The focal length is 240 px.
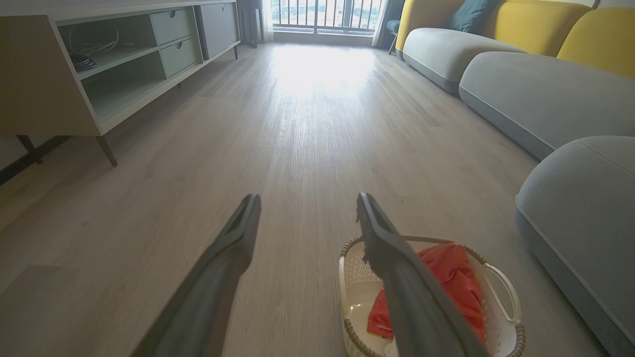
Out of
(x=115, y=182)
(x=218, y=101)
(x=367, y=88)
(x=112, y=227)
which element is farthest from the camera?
(x=367, y=88)

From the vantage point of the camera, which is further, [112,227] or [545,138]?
[545,138]

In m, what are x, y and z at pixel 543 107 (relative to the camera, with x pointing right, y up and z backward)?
(0.995, 0.285, -1.026)

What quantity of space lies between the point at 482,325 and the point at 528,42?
2183mm

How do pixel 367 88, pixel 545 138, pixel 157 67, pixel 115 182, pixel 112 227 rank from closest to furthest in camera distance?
pixel 112 227 → pixel 115 182 → pixel 545 138 → pixel 157 67 → pixel 367 88

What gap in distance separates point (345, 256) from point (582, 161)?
56.4 cm

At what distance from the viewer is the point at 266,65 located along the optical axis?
7.596 ft

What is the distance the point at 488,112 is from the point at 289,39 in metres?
2.903

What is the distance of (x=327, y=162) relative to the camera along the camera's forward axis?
40.06 inches

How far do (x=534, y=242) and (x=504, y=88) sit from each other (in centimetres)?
98.9

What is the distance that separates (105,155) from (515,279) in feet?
4.929

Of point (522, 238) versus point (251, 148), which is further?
point (251, 148)

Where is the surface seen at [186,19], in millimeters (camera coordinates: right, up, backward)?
(-738, 874, -1364)

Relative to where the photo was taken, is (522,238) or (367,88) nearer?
(522,238)

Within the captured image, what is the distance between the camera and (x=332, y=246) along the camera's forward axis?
68.3cm

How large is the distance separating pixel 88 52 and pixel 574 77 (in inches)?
80.18

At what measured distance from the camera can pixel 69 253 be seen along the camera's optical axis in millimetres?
634

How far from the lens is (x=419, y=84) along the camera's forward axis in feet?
6.633

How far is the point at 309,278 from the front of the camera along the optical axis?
0.600 meters

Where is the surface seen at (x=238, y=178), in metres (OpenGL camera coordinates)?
(-0.287, -0.025, -0.912)

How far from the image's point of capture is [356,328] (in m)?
0.501

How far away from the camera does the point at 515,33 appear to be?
1.840m

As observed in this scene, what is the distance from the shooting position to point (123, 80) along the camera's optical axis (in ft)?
3.905
